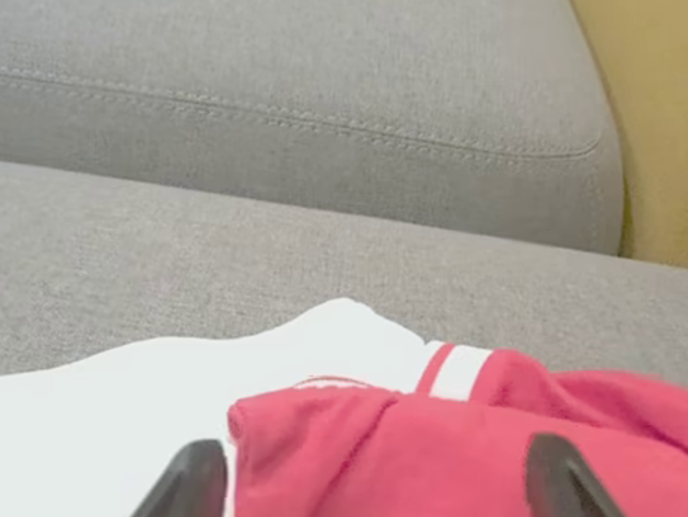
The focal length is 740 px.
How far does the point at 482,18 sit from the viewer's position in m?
0.546

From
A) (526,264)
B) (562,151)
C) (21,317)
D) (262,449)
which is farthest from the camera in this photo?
(562,151)

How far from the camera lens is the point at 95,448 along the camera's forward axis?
172mm

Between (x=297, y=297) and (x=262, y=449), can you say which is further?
(x=297, y=297)

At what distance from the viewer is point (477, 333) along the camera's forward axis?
236mm

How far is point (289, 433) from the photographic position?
0.116 meters

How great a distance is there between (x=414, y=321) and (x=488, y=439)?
124mm

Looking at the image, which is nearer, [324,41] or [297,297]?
[297,297]

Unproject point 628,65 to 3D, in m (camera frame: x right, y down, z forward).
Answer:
(0.206, -0.137, 0.565)

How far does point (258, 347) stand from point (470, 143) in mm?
277

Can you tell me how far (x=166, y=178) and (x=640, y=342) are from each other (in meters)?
0.290

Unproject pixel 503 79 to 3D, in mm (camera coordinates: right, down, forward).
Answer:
(99, -109, 486)

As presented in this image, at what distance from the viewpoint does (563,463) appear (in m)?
0.094

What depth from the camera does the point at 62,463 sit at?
0.168 metres

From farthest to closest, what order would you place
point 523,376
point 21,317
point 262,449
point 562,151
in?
point 562,151
point 21,317
point 523,376
point 262,449

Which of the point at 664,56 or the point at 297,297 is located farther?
the point at 664,56

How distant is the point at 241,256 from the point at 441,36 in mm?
295

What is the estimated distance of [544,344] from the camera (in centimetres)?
23.7

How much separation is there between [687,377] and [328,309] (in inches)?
4.71

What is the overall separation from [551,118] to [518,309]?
0.831 feet

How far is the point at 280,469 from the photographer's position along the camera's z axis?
0.113 m

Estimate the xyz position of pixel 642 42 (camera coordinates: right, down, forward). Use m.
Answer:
(0.209, -0.148, 0.548)

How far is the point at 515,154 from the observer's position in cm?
45.3
